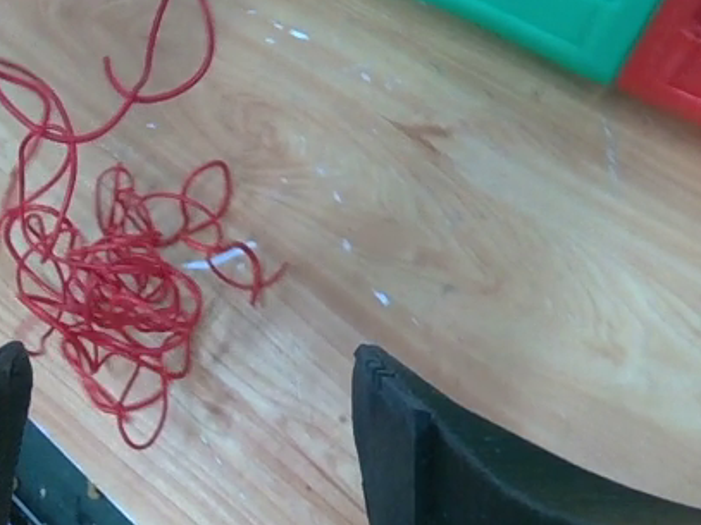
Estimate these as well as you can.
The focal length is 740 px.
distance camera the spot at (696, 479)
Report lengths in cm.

Approximately 27.7 centimetres

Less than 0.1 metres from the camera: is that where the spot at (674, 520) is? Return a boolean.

True

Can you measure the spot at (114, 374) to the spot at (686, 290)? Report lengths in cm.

Approximately 22.7 centimetres

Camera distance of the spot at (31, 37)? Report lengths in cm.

Approximately 35.7 centimetres

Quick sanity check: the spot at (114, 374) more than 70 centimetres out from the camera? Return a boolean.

False

